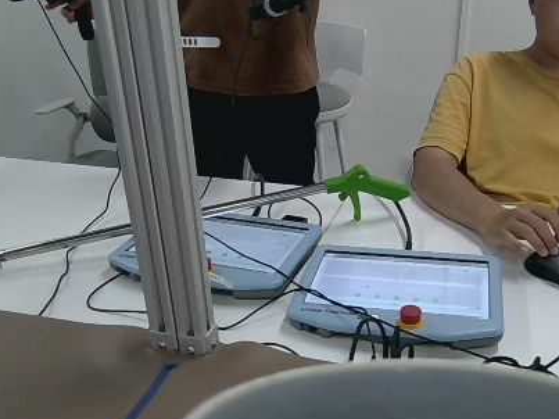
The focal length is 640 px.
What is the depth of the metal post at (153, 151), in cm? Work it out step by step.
Actual size ≈ 6.7 cm
Edges: (120, 156), (192, 146)
Apparent size = √((192 - 120)² + (156 - 146)²) = 73 px
Distance = focal length · actual size / apparent size = 640 · 6.7 / 73 = 58.7 cm
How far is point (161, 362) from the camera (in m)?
0.669
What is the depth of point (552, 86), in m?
1.317
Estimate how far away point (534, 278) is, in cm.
102.6
